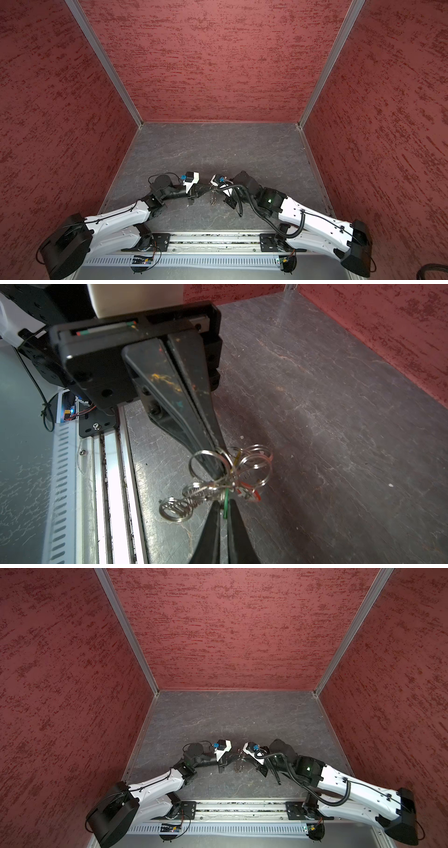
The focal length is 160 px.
Please report the left/right offset of the thin green key seen at (226,506) from the gripper.

right by 4 mm

